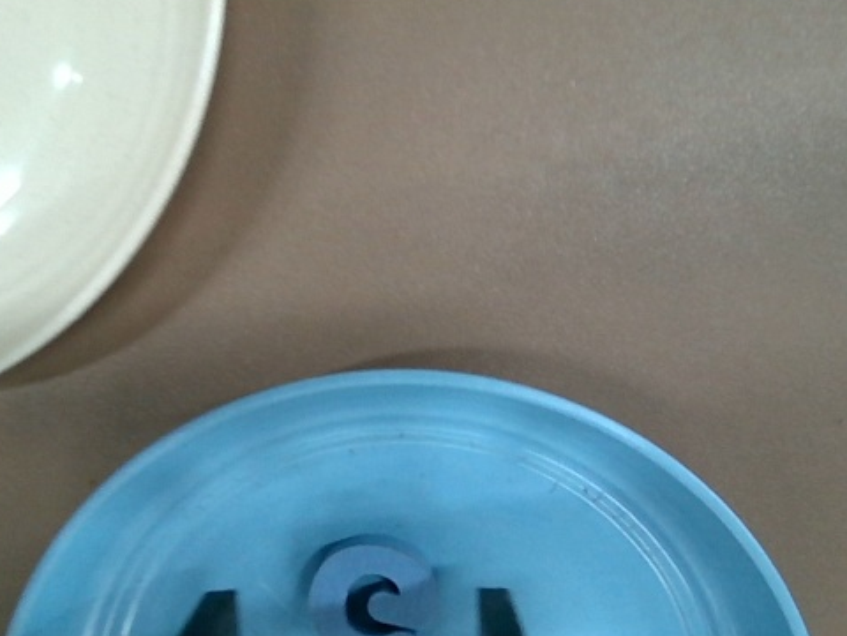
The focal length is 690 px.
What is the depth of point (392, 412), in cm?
16.2
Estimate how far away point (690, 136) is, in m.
0.166
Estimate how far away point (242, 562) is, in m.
0.179
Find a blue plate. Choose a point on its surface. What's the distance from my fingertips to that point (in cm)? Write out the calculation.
Where the fingertips would meet: pixel (355, 621), depth ≈ 16.4 cm
Blue plate: pixel (521, 492), depth ≈ 17.1 cm
Forward = object depth - fingertip depth = 17.1 - 16.4 = 0.7 cm
Right of the fingertips ≈ 4.1 cm
Down from the fingertips ≈ -3.0 cm
Distance = √(forward² + right² + down²) = √(0.7² + 4.1² + (-3.0)²) = 5.1 cm
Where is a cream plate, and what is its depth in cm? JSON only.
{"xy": [22, 90], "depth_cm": 16.4}
